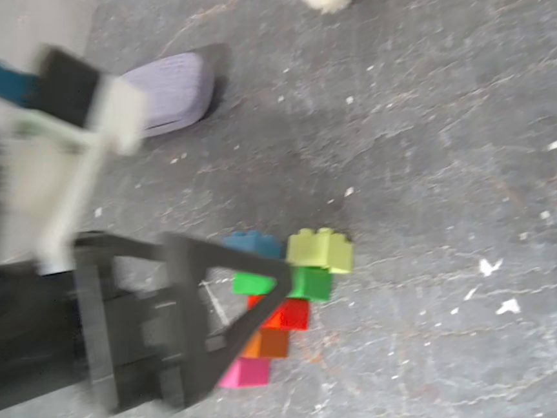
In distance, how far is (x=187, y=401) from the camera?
18.8cm

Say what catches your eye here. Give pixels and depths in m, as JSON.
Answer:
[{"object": "green bar", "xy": [313, 286], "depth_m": 0.286}]

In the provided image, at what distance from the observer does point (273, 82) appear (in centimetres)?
39.5

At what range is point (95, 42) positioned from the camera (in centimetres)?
65.1

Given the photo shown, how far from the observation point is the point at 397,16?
0.323 metres

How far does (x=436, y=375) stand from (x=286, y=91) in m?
0.247

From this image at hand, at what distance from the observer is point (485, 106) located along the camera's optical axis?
0.851 feet

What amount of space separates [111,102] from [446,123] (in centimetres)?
19.3

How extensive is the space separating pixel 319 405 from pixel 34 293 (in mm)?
177

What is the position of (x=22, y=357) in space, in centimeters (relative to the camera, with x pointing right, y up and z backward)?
(-9.6, -5.4, -18.7)

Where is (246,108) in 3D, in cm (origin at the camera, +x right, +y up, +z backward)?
(-2.5, 8.4, -40.9)

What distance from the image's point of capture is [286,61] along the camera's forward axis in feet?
1.281

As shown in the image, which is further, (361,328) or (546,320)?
(361,328)

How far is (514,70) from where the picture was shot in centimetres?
25.3

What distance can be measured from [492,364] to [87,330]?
0.649 feet

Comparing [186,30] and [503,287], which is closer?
[503,287]

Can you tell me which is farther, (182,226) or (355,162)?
(182,226)

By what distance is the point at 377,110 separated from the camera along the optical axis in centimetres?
31.4
